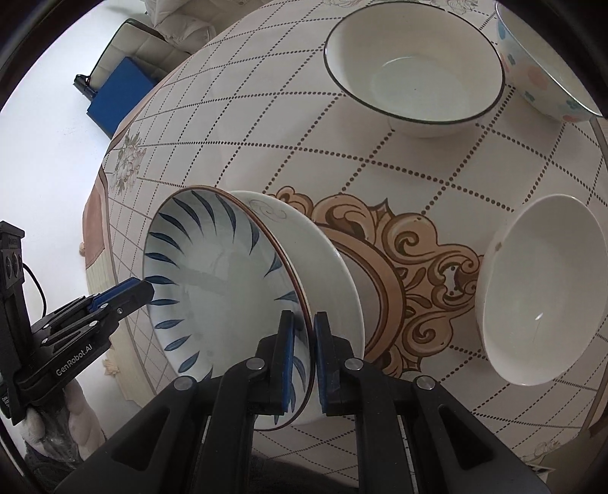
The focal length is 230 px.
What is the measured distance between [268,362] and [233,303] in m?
0.09

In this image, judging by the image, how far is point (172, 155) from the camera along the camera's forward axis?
10.37 inches

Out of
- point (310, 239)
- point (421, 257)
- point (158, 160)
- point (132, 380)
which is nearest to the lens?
point (310, 239)

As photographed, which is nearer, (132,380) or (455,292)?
(455,292)

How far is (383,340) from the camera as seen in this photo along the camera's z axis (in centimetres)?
17.2

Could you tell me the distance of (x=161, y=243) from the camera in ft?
0.56

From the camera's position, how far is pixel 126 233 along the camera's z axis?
350mm

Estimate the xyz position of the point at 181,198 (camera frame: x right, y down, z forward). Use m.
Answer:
(-0.086, -0.042, 0.149)

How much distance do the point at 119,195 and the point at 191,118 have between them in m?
0.26

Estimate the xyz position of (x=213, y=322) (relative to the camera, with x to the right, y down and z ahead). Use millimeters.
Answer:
(-71, 51, 173)

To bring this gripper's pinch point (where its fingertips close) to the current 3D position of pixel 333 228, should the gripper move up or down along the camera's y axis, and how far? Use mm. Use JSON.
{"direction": "up", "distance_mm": 59}

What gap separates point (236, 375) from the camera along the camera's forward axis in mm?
67

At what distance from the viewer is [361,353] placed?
0.407 feet

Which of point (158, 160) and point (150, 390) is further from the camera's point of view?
point (150, 390)

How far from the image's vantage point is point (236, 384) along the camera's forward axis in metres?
0.06

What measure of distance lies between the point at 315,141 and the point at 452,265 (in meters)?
0.14

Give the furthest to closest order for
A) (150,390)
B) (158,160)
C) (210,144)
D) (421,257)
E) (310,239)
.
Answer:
(150,390)
(158,160)
(210,144)
(421,257)
(310,239)

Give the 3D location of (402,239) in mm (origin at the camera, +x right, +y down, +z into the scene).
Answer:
(73, -13, 159)

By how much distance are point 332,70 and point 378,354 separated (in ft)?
0.69

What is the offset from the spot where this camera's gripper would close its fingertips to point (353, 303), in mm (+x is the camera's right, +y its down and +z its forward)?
(27, -12, -7)

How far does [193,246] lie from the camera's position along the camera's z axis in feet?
0.55

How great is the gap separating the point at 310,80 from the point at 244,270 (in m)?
0.18

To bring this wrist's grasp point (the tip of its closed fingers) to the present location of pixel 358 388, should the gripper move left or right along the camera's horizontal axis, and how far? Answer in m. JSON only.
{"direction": "right", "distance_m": 0.017}

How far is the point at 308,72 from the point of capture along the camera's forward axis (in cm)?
17.1

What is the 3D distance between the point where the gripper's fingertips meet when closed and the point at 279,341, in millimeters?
43

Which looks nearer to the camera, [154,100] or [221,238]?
[221,238]

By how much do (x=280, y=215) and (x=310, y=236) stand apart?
22 millimetres
